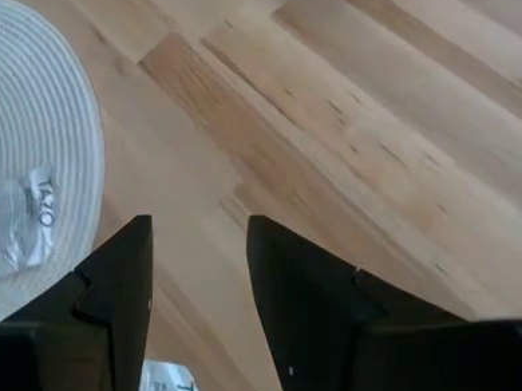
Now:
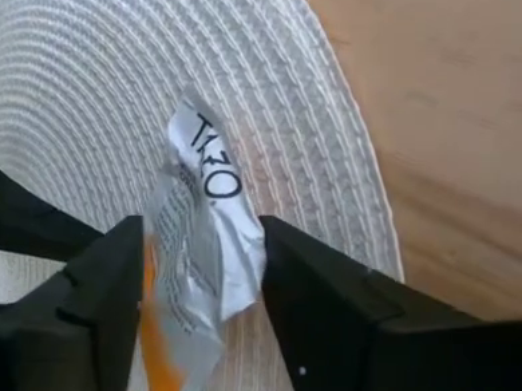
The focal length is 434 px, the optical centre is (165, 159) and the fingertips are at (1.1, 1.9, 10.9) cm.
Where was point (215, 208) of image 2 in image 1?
[41, 229]
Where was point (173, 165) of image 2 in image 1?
[24, 184]
